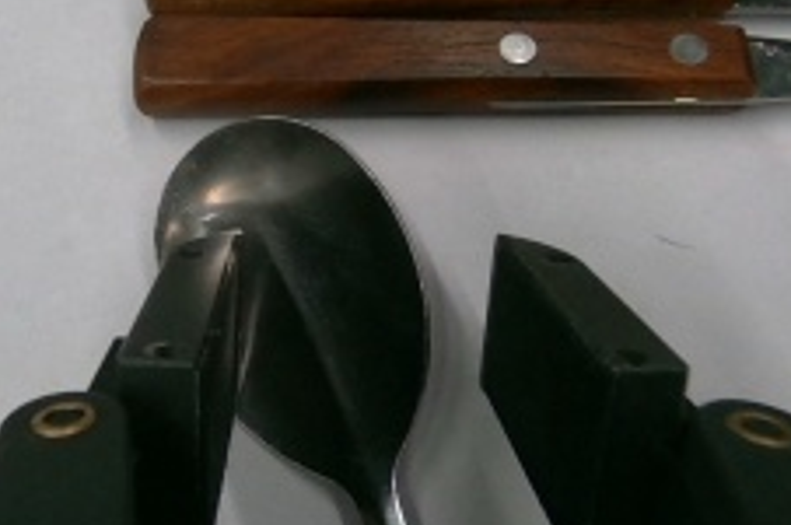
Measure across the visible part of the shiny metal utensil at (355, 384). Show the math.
Real size ≈ 2.3 cm
Edges: (260, 432), (426, 349)
Size in the image = √((426 - 260)² + (432 - 349)²) = 186 px
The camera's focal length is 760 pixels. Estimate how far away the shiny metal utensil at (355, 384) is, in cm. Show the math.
Depth = focal length · real size / size in the image = 760 · 2.3 / 186 = 9.4 cm
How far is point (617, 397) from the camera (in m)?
0.066
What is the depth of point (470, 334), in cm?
11.0
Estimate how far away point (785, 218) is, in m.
0.116
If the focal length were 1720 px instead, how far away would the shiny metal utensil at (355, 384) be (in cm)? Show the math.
Depth = focal length · real size / size in the image = 1720 · 2.3 / 186 = 21.3 cm
